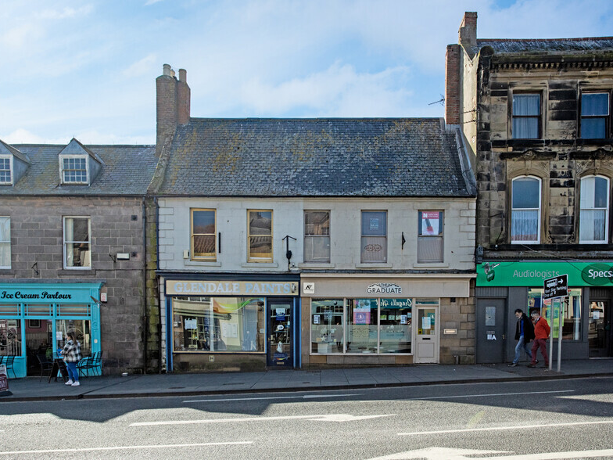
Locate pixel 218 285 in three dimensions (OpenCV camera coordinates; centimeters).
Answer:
(-322, 202, 1514)

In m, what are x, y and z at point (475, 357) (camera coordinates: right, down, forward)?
(6.22, 4.67, 14.83)

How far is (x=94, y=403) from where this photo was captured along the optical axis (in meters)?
11.6

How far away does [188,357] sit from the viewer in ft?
50.4

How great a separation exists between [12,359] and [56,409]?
20.5 feet

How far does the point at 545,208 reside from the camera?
14.7 m

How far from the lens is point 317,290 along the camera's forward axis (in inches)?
591

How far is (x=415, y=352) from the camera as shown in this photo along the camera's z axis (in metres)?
14.9

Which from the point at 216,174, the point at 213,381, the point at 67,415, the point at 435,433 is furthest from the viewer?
the point at 216,174

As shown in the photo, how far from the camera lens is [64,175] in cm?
1627

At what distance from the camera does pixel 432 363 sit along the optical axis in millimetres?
14909

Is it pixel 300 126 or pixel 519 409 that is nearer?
pixel 519 409

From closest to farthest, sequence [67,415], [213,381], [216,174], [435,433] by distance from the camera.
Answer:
1. [435,433]
2. [67,415]
3. [213,381]
4. [216,174]

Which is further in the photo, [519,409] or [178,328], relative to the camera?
[178,328]

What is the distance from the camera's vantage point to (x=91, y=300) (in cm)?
1534

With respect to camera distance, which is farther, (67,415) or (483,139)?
(483,139)

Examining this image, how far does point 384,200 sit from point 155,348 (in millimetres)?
10070

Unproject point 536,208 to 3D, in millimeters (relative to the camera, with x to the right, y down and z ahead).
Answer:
(8462, -789, 14761)

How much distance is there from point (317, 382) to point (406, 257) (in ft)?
18.0

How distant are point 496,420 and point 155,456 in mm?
6550

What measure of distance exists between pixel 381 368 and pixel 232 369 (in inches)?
214

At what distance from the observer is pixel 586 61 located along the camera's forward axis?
1428 cm

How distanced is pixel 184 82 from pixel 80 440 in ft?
46.2
